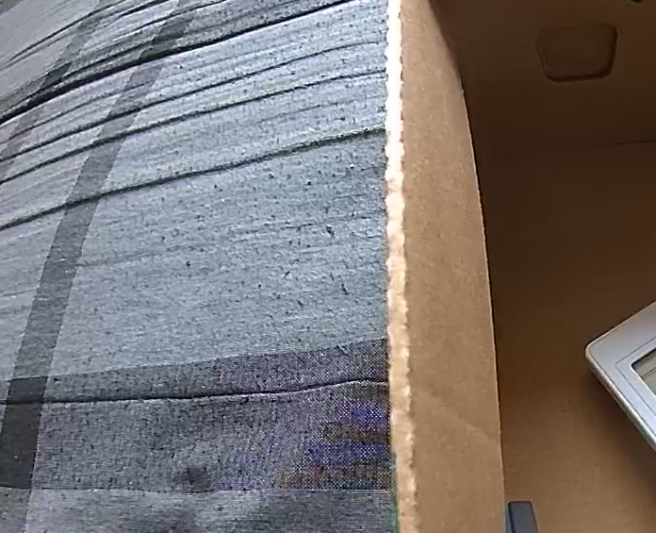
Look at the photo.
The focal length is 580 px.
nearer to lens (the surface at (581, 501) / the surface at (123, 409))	The surface at (581, 501)
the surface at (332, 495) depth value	7 in
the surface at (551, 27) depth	7 in
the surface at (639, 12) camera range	7 in
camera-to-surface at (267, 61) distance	13 in
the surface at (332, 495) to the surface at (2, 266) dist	10 in
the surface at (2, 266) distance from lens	13 in
